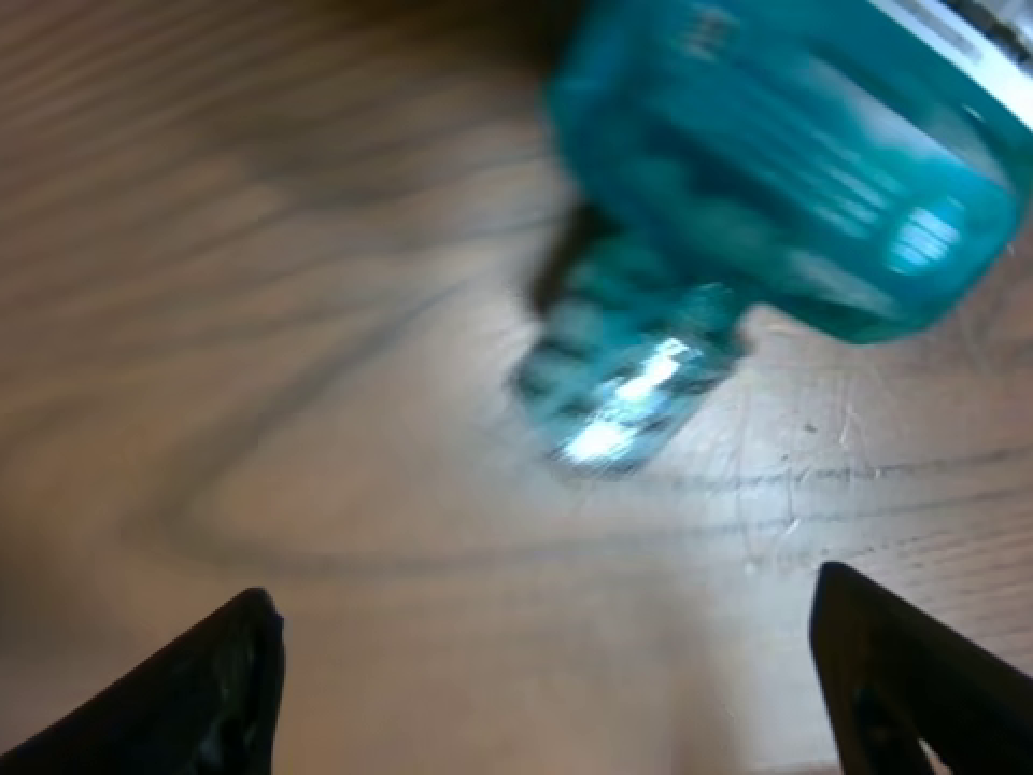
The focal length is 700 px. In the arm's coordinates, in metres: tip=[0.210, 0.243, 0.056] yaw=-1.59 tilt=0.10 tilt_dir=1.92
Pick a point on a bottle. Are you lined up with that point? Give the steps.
Bottle: pixel (814, 141)
Going straight down, the gripper lands at: (557, 401)
Offset right in the image ≈ 0.034 m
Offset up in the image ≈ 0.062 m
Image right, in the arm's axes = (cos(yaw), sin(yaw)) = (cos(-1.59), sin(-1.59)) = (-0.019, -1.000)
Image up, in the arm's axes = (-sin(yaw), cos(yaw)) = (1.000, -0.019)
Move = offset right × image right + offset up × image up = 0.034 × (-0.019, -1.000) + 0.062 × (1.000, -0.019) = (0.061, -0.035) m
Target = tip + move = (0.210, 0.243) + (0.061, -0.035) = (0.271, 0.208) m
Length of the move = √(0.061² + (-0.035)²) = 0.070 m
Lined up (within 0.02 m)? 0.070 ≥ 0.02, so no
